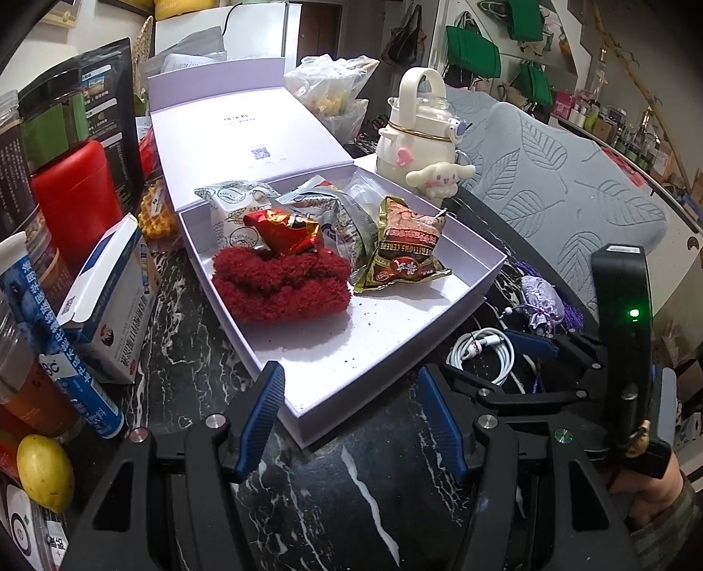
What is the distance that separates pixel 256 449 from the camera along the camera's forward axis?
0.239 ft

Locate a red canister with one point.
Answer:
(73, 194)

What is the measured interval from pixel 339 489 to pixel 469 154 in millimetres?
650

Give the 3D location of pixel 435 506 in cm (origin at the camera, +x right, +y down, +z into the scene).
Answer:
(5.4, 13.8, 12.6)

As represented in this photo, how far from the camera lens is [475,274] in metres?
0.256

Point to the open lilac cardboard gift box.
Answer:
(386, 372)

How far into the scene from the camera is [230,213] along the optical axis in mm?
209

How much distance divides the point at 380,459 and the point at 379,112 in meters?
2.922

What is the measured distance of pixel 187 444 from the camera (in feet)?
0.197

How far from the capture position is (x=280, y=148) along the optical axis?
0.293 m

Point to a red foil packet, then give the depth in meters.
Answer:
(282, 229), 0.190 meters

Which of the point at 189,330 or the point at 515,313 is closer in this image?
the point at 189,330

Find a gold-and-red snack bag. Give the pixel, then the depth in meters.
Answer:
(403,252), 0.228 meters

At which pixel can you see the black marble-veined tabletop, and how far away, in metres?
(359,476), 0.140 metres

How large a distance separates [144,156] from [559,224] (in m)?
0.691

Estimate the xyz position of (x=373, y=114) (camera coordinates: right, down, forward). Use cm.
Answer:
(24.1, -182.0, 251.7)

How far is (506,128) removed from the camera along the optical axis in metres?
0.447

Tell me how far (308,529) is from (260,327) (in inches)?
5.93

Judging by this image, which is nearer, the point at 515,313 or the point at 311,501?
the point at 311,501

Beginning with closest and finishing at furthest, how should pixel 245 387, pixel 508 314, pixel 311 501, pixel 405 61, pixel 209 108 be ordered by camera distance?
pixel 311 501, pixel 245 387, pixel 508 314, pixel 209 108, pixel 405 61

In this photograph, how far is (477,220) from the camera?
0.387 m

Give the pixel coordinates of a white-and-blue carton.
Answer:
[109, 305]

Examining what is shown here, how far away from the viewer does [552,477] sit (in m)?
0.045
